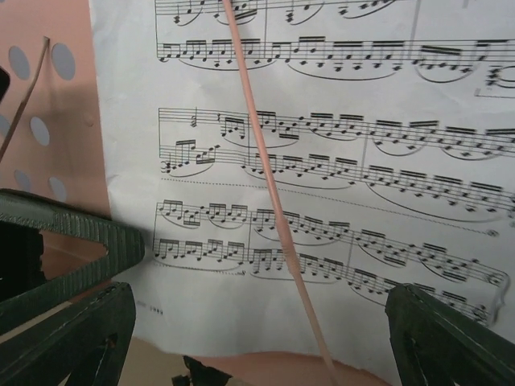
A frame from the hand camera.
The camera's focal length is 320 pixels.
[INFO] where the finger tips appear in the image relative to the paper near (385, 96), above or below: below
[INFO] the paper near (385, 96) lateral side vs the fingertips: right
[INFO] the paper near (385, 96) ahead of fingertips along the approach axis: 4.2 centimetres
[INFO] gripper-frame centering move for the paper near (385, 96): 4.3 centimetres to the right, 5.3 centimetres up
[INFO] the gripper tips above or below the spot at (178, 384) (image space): above
